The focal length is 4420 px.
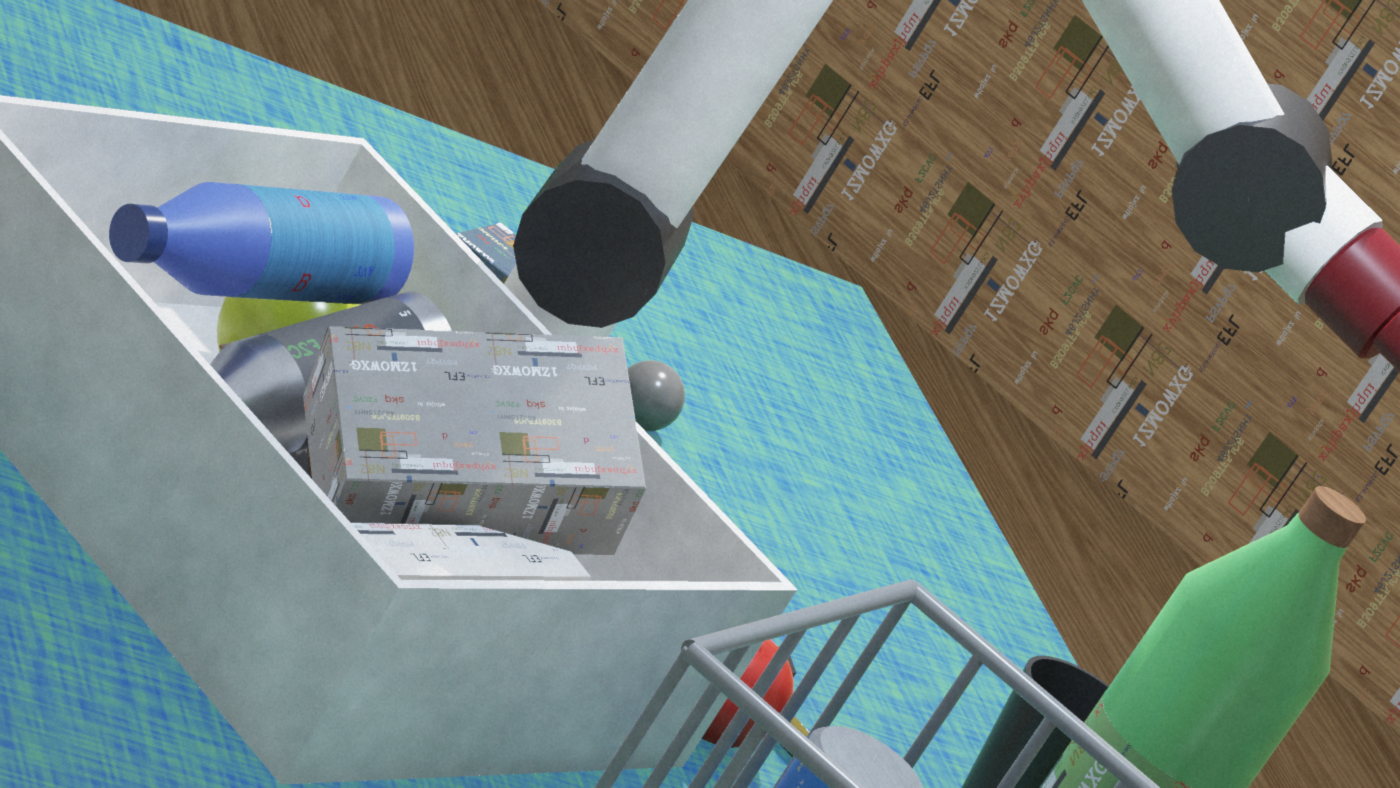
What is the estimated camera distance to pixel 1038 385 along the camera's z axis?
5800 millimetres

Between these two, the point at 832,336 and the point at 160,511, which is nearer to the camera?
the point at 160,511

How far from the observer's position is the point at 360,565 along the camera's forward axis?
6.774ft

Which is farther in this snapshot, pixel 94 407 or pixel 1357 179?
pixel 1357 179

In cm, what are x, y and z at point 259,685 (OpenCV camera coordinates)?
(-20.9, 13.9, 210.4)

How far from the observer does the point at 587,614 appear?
2.167 meters

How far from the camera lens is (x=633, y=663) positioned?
2.225 metres

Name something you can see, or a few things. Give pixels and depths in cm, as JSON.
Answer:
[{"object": "bottle", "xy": [1226, 660], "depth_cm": 221.5}, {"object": "box", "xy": [477, 432], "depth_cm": 219.9}]

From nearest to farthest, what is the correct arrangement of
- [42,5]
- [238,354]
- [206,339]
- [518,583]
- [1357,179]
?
[518,583] → [238,354] → [206,339] → [42,5] → [1357,179]

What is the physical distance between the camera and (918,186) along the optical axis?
5.878 m

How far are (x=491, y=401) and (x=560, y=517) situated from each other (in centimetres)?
6.8

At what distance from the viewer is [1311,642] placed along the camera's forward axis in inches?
87.47

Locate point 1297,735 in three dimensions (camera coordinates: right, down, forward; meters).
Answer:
(0.726, 0.415, 5.377)

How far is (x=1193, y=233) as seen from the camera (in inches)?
96.32

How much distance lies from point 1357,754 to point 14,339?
11.278 ft

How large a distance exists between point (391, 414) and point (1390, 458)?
3503 mm

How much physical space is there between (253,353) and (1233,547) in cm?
351.4

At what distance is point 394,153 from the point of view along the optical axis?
9.290 ft
